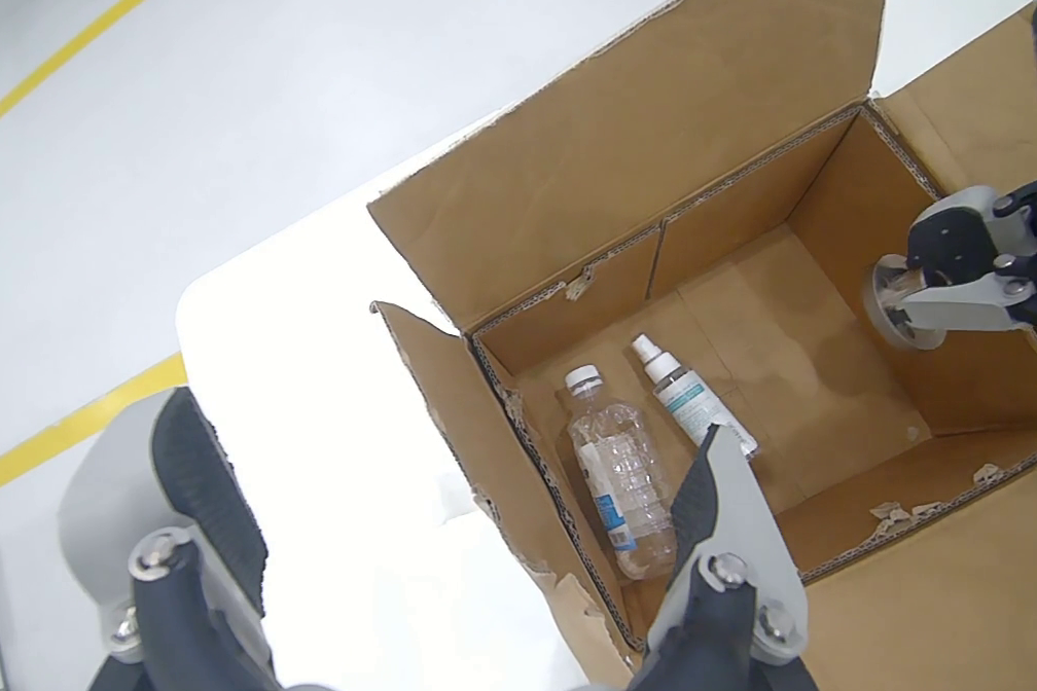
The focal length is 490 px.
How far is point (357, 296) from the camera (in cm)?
55.6
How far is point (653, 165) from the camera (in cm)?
29.2
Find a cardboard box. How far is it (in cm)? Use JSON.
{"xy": [708, 187], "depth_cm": 32.1}
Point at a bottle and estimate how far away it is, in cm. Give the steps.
Pixel: (612, 444)
Opposite edges: (584, 365), (659, 576)
Apparent span = √((659 − 584)² + (576 − 365)²) = 224 px
True span ≈ 18.6 cm
Distance = focal length × true span / apparent span = 490 × 18.6 / 224 = 40.7 cm
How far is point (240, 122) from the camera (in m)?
1.43
